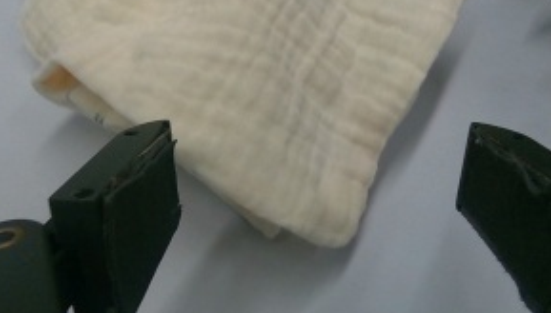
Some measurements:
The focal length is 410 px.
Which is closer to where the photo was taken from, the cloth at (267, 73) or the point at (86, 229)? The point at (86, 229)
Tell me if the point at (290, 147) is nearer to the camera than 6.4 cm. No
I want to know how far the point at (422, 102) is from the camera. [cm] 17.6 cm
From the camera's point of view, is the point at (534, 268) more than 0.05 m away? Yes
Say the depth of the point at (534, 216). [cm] 7.6 cm
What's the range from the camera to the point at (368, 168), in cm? 13.0 cm
